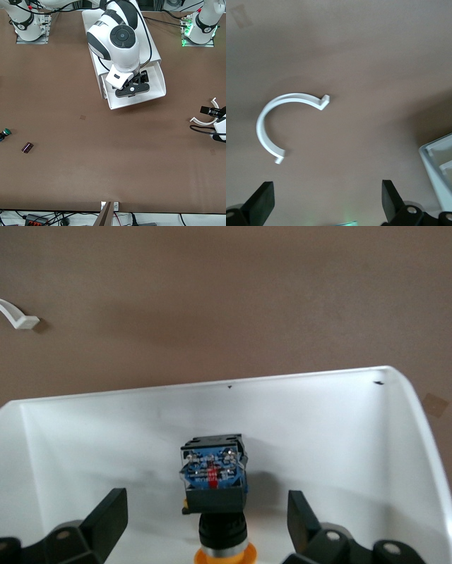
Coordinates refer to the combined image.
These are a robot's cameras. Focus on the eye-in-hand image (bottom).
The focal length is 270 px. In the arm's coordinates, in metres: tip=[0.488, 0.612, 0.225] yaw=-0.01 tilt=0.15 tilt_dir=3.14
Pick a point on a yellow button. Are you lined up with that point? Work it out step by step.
Yellow button: pixel (213, 490)
Where the gripper would land: (210, 495)
Error right in the picture: about 0.005 m
Error up in the picture: about 0.009 m
Picture right, in the arm's axes = (cos(yaw), sin(yaw)) = (cos(-0.01), sin(-0.01)) = (1.000, -0.010)
Picture up, in the arm's axes = (-sin(yaw), cos(yaw)) = (0.010, 1.000)
Move = error right * picture right + error up * picture up = 0.005 * (1.000, -0.010) + 0.009 * (0.010, 1.000) = (0.005, 0.009) m
Goal = tip + move = (0.488, 0.612) + (0.005, 0.009) = (0.493, 0.621) m
Length of the move = sqrt(0.005^2 + 0.009^2) = 0.010 m
Lined up (within 0.02 m)? 0.010 < 0.02, so yes
